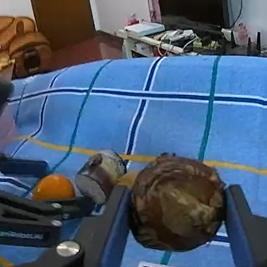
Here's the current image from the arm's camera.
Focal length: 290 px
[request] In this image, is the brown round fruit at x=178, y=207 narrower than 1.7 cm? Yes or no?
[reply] no
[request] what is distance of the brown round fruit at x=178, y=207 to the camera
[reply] ~4.2 in
